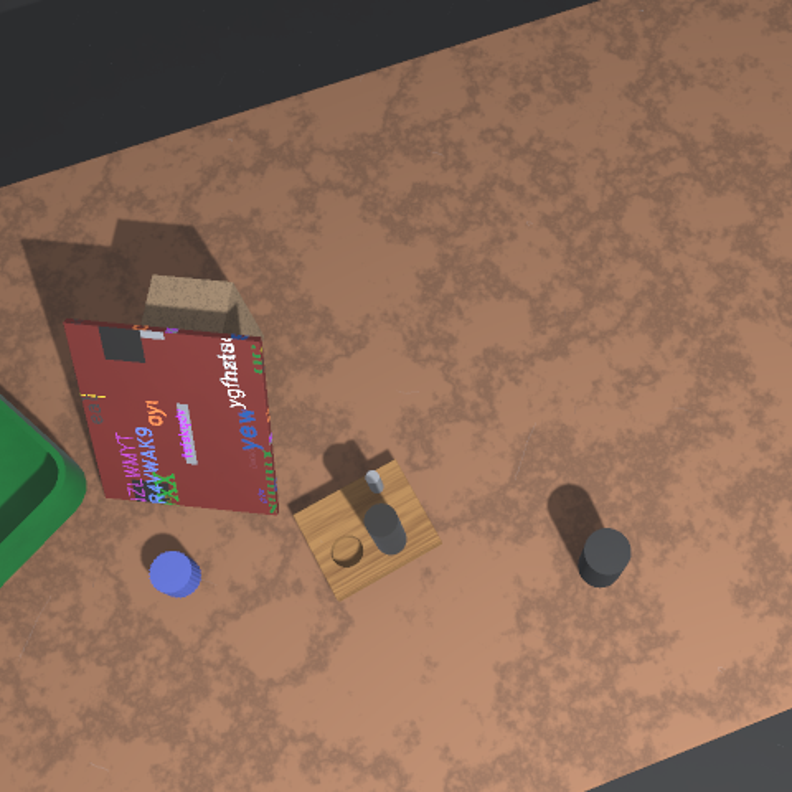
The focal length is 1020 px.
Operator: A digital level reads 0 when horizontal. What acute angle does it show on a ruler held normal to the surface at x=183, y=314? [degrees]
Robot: 90 deg
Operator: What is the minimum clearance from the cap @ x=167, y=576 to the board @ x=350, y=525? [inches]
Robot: 2.8 in
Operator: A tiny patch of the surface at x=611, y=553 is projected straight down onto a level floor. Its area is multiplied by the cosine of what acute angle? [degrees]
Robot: 0 deg
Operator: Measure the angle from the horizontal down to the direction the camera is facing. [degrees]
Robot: 70 deg
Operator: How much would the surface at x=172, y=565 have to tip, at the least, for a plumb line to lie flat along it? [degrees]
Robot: 90 deg
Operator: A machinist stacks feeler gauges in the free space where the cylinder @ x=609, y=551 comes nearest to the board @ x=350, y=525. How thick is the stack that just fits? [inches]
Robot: 3.7 in
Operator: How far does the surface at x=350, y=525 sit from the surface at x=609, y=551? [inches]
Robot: 6.9 in
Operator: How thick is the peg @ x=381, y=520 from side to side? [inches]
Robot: 0.8 in
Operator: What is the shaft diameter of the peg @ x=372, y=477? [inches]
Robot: 0.4 in
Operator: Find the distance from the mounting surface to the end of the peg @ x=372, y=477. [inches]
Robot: 1.1 in
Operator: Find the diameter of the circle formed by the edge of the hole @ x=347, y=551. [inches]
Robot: 0.9 in
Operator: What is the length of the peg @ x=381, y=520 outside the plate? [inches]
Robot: 2.5 in
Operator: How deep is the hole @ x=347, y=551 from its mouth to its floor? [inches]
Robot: 0.4 in
